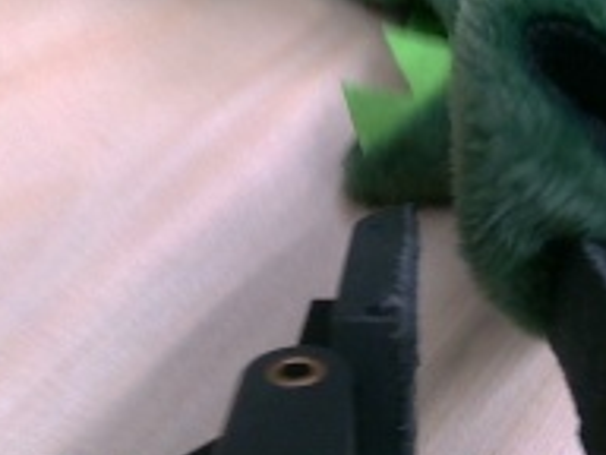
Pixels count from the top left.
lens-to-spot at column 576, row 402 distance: 0.085 m
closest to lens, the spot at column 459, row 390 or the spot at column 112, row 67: The spot at column 459, row 390
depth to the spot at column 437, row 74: 0.168 m
